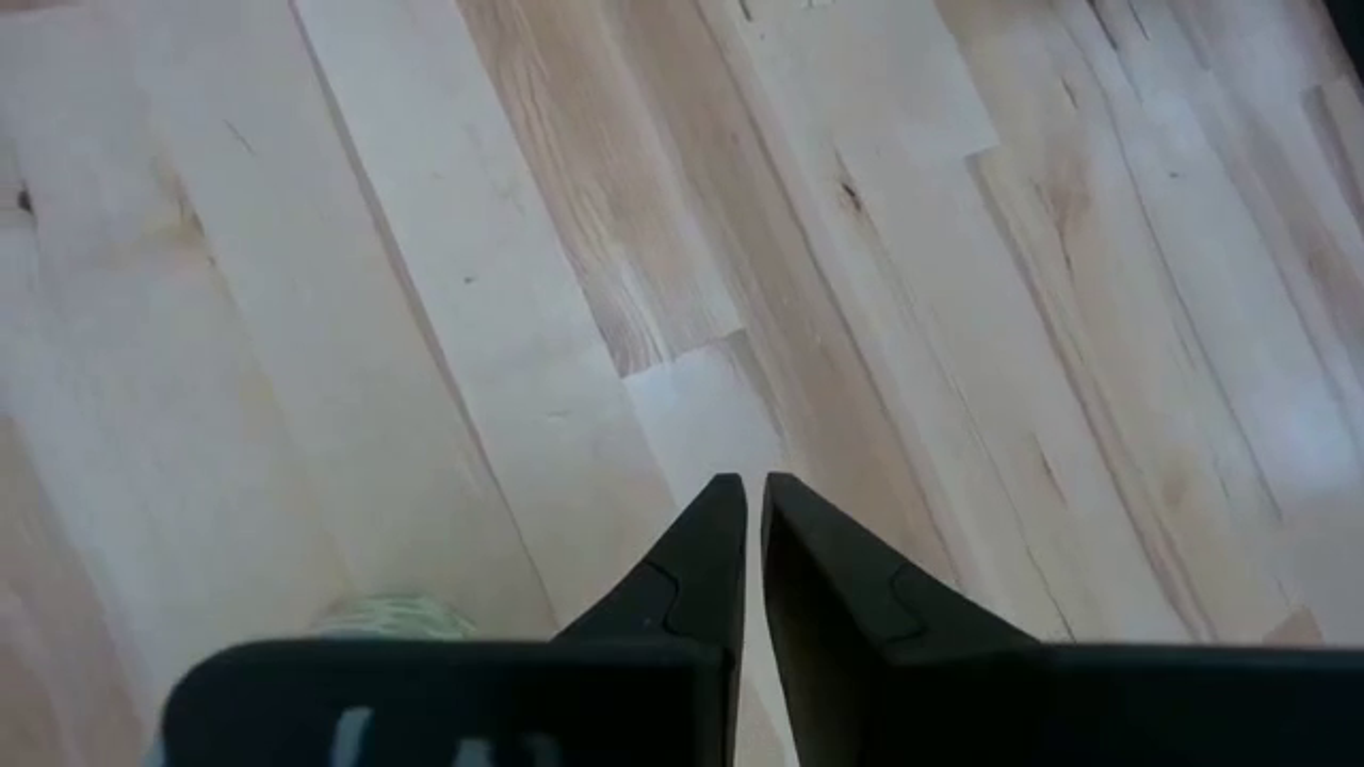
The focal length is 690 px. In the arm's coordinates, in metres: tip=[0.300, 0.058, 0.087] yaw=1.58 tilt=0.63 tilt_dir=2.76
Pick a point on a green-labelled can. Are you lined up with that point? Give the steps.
Green-labelled can: pixel (395, 618)
Going straight down, the gripper lands at: (635, 515)
Error right in the image ≈ -0.062 m
Error up in the image ≈ -0.026 m
Image right, in the arm's axes = (cos(yaw), sin(yaw)) = (cos(1.58), sin(1.58)) = (-0.009, 1.000)
Image up, in the arm's axes = (-sin(yaw), cos(yaw)) = (-1.000, -0.009)
Move = error right · image right + error up · image up = -0.062 · (-0.009, 1.000) + (-0.026) · (-1.000, -0.009) = (0.027, -0.062) m
Goal = tip + move = (0.300, 0.058) + (0.027, -0.062) = (0.327, -0.004) m
Distance to move = √(0.027² + (-0.062)²) = 0.068 m
Lined up (within 0.02 m)? 0.068 ≥ 0.02, so no
